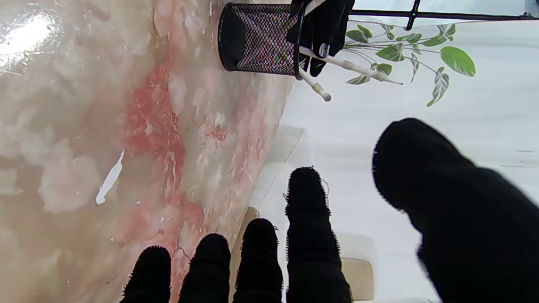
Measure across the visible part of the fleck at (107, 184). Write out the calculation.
True size ~ 4.3 cm
Edges: (97, 204), (124, 155)
Size in pixels = sqrt((124 - 97)**2 + (204 - 155)**2) = 56 px
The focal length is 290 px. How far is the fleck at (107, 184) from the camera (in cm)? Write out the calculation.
Distance = focal length * true size / size in pixels = 290 * 4.3 / 56 = 22.3 cm
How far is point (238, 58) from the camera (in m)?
0.366
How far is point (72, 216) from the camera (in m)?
0.201
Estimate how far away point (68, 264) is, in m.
0.207
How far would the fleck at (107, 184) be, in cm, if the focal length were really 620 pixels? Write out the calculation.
Distance = focal length * true size / size in pixels = 620 * 4.3 / 56 = 47.6 cm
